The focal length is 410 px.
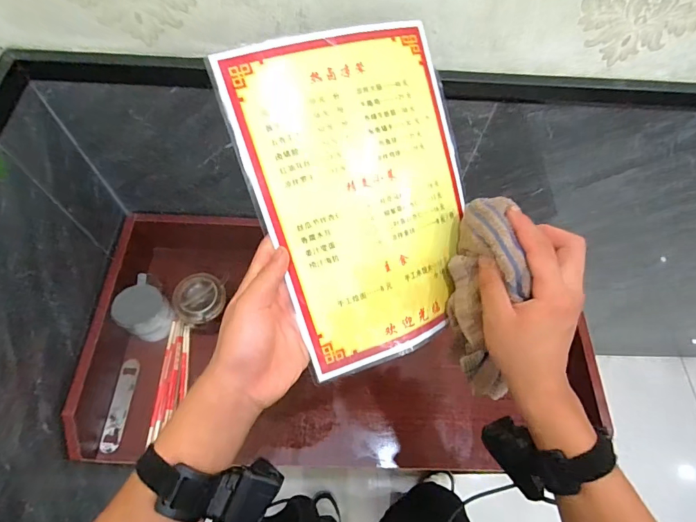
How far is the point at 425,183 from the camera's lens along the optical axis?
41.1 centimetres

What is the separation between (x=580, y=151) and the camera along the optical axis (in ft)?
2.057

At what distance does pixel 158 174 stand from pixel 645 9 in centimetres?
68.6

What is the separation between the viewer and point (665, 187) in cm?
71.3

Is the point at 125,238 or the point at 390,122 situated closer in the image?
the point at 390,122

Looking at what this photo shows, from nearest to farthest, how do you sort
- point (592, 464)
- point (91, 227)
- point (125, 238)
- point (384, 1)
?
point (592, 464), point (384, 1), point (91, 227), point (125, 238)

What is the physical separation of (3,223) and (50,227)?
0.277 feet

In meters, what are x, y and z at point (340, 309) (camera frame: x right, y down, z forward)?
(-0.007, 0.044, 0.379)

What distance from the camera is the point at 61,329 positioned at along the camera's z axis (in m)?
0.607

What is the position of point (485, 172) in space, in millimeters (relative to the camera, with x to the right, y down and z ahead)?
(222, -143, 671)

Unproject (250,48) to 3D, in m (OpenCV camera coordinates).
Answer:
(-0.082, -0.179, 0.349)

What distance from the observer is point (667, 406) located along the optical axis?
1.778 m

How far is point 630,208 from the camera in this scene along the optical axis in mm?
782

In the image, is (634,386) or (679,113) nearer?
(679,113)

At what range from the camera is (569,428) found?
0.338 m

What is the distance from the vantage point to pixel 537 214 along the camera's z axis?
2.605 ft

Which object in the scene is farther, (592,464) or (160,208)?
(160,208)

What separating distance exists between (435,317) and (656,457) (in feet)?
6.910

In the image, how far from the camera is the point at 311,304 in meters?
0.375

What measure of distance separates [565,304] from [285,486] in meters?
1.249

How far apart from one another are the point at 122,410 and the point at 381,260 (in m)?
0.580

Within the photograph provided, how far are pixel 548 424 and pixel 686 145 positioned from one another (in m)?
0.533

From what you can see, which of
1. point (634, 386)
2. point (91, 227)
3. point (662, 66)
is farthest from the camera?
point (634, 386)
